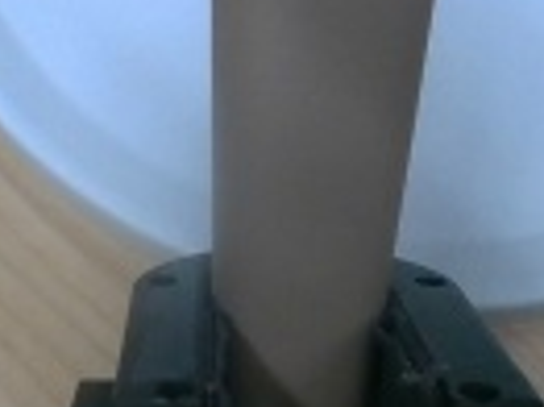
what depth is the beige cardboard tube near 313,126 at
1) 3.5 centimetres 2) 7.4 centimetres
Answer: 2
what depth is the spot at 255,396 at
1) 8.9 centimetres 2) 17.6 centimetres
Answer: 1
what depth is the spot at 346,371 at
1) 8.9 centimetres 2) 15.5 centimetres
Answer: 1
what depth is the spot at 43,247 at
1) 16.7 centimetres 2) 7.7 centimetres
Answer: 1
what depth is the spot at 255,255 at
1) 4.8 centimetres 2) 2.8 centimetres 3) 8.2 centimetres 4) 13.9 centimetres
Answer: 3
